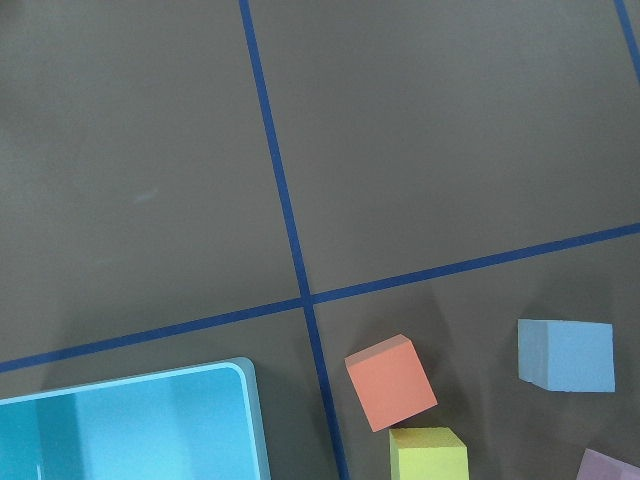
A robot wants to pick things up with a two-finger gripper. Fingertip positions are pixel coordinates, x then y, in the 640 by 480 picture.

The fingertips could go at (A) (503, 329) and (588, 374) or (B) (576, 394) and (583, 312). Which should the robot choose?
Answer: B

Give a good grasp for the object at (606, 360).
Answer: [[547, 394], [557, 309]]

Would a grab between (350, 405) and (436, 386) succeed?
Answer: Yes

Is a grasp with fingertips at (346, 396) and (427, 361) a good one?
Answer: Yes

